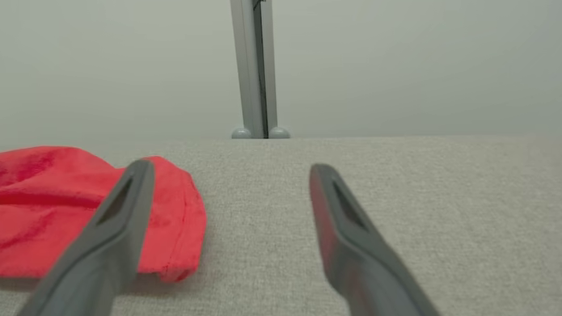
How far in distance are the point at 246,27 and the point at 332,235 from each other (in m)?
0.610

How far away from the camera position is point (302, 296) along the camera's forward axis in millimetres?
232

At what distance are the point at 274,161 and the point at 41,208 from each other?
8.06 inches

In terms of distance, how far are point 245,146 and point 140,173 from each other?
33.0 centimetres

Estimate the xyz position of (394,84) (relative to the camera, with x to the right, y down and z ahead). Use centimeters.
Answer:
(18.4, -12.2, 67.1)

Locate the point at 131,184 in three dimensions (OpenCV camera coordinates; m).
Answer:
(-0.036, 0.006, 0.091)

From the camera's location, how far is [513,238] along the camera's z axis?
273mm

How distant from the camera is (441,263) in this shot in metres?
0.254

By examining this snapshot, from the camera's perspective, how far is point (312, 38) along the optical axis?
0.642m

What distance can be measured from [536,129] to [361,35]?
1.092 ft

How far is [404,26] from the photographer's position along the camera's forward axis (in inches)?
24.53

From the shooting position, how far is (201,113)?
0.723 meters

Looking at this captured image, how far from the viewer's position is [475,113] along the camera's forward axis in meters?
0.684

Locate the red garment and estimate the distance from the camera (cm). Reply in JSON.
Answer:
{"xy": [28, 204], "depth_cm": 26.1}

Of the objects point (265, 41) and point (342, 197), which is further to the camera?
point (265, 41)

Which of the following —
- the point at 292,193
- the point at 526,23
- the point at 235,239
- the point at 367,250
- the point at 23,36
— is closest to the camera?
the point at 367,250

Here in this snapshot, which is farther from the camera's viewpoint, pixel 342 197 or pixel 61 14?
pixel 61 14

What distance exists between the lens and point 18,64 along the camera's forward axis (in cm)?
69.8
